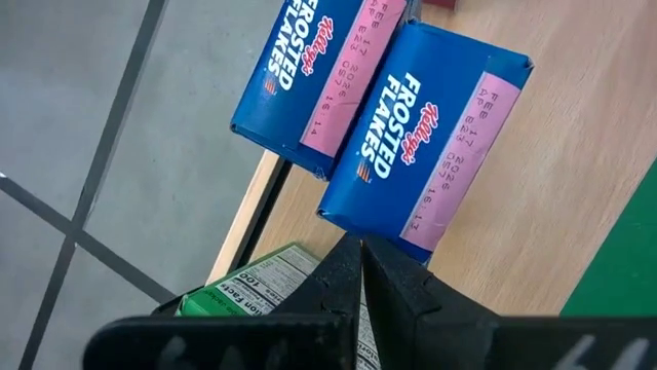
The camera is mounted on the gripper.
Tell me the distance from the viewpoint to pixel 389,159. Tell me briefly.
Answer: Somewhere near 10.0 cm.
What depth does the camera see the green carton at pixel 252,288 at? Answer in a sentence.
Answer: I'd say 15.1 cm.
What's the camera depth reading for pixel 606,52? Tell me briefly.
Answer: 19.0 cm or so.
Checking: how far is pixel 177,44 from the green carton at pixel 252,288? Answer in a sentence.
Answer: They're about 137.6 cm apart.
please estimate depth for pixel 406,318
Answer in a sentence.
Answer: Pixel 406,318 sits about 6.3 cm away.
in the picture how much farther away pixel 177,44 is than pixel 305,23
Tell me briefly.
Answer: Approximately 115.6 cm.
